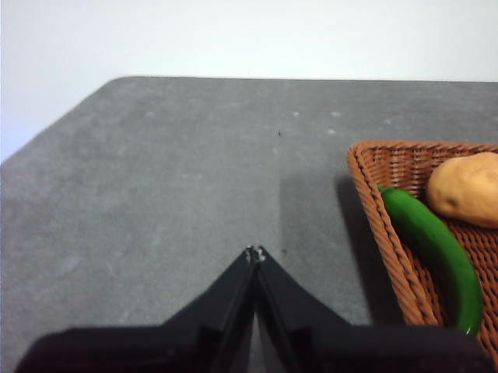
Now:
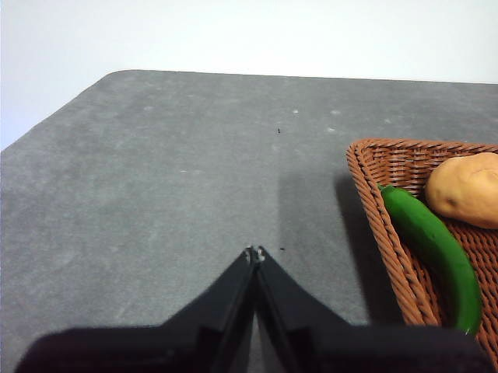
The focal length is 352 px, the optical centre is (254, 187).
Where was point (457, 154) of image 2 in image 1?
[456, 154]
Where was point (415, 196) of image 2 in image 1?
[416, 196]
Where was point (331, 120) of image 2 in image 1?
[331, 121]
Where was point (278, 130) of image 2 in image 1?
[279, 133]
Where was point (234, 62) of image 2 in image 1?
[234, 66]
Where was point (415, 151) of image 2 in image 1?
[415, 151]
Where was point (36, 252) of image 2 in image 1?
[41, 258]
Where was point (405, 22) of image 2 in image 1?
[403, 23]
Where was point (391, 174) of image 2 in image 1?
[392, 175]
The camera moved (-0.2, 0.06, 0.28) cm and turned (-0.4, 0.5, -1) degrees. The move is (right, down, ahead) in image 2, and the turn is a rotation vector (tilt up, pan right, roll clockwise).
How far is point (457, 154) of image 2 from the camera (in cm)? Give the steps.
In image 1: (456, 154)
Lens distortion: small
Corrected for the turn = (456, 154) rotated by (0.4, -0.5, 1) degrees = (453, 155)
Parallax in x = 453 - 457 = -4 px, too small to triangulate
Depth by eye ≈ 34.7 cm
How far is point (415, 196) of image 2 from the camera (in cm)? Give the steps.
In image 1: (416, 196)
Lens distortion: small
Corrected for the turn = (416, 196) rotated by (0.4, -0.5, 1) degrees = (412, 196)
Parallax in x = 412 - 415 = -3 px, too small to triangulate
Depth by eye ≈ 35.6 cm
